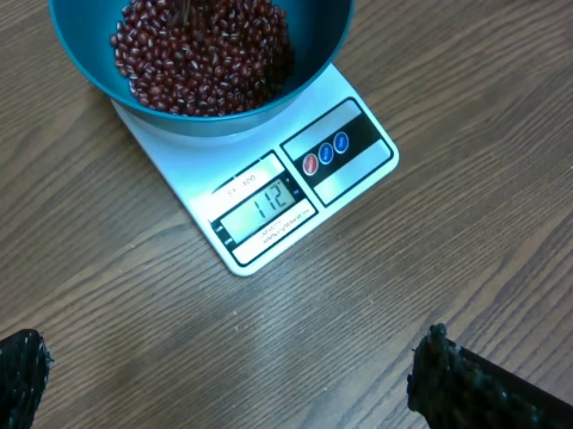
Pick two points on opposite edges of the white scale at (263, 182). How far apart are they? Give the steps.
True size: about 15.1 cm
Edges: (176, 194), (343, 76)
Size in the image = sqrt((343 - 176)^2 + (194 - 76)^2) = 204 px
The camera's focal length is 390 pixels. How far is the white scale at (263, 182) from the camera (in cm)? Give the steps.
Depth = focal length * true size / size in the image = 390 * 15.1 / 204 = 28.9 cm
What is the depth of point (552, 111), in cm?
31.1
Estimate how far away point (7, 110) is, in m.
0.301
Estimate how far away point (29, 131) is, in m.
0.297
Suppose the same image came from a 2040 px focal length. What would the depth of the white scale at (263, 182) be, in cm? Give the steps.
Depth = focal length * true size / size in the image = 2040 * 15.1 / 204 = 151.0 cm
